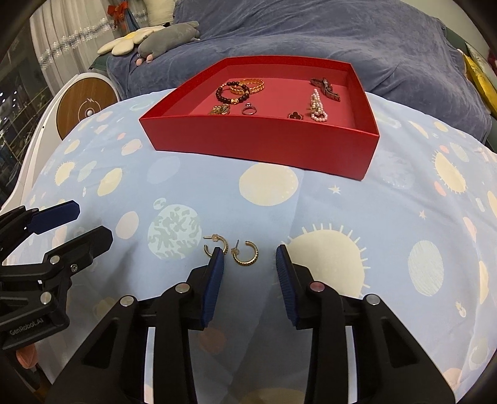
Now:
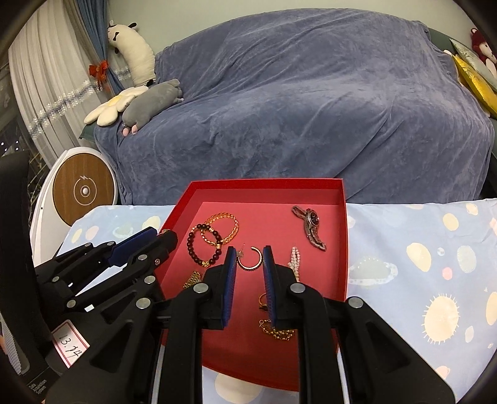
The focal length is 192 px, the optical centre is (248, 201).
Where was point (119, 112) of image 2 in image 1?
[135, 44]
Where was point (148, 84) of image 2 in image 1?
[164, 25]
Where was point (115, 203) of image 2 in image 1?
hidden
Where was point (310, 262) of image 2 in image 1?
[328, 106]
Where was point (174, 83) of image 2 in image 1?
[193, 24]
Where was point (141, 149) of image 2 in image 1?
[154, 75]
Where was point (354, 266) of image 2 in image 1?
hidden
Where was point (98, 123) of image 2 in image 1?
[113, 52]
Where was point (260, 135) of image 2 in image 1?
hidden
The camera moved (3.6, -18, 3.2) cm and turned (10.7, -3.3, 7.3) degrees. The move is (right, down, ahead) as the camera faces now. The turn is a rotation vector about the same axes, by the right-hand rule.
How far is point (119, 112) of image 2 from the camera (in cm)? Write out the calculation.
In image 1: (135, 44)
Lens distortion: too large to triangulate
Depth by eye: about 91.8 cm
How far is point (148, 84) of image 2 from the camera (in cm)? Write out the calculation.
In image 1: (164, 25)
Lens distortion: too large to triangulate
Depth by eye: about 126.9 cm
